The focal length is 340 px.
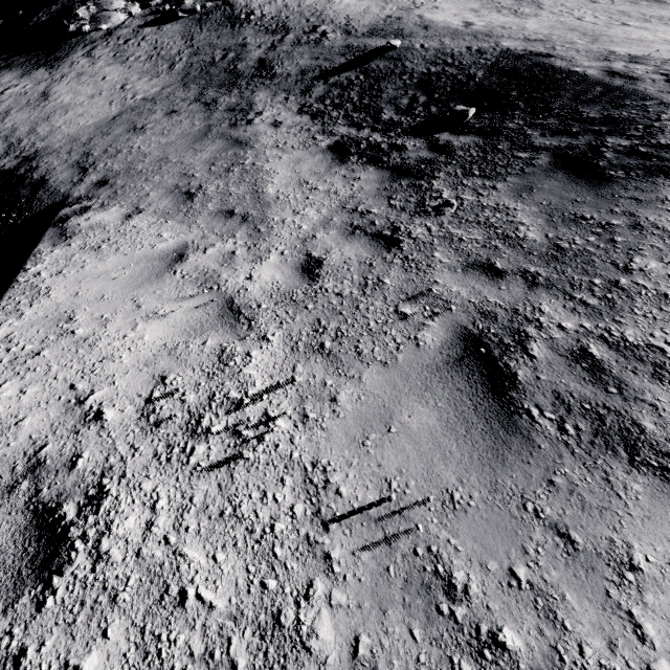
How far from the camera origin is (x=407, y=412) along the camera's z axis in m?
2.47

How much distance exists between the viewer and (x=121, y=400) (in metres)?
2.70

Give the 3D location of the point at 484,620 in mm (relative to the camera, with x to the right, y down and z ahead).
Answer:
(712, 1361, 1599)

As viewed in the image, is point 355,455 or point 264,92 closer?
point 355,455

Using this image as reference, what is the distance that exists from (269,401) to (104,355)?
1.67 metres

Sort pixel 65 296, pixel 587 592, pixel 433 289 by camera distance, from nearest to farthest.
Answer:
pixel 587 592 < pixel 433 289 < pixel 65 296

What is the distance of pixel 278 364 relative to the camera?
9.81ft

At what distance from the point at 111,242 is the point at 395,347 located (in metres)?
4.74

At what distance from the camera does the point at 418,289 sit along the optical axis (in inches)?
138

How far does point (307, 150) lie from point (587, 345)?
626 cm

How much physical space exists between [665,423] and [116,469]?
3.61 meters

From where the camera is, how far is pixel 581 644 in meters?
1.49

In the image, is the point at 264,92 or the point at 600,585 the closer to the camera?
the point at 600,585

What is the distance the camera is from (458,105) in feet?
26.0

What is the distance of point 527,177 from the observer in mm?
4859

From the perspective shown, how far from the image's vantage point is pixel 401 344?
9.75 feet

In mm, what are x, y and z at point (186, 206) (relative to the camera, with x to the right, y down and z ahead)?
(-2632, -2279, 5953)

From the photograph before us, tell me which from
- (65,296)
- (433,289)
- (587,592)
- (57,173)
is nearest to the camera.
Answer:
(587,592)

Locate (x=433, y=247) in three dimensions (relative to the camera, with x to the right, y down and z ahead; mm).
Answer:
(1185, -1047, 4012)

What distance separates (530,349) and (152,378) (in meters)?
3.17

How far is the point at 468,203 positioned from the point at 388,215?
3.58 feet

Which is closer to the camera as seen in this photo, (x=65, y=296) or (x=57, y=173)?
(x=65, y=296)

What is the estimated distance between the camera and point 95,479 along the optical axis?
7.26ft
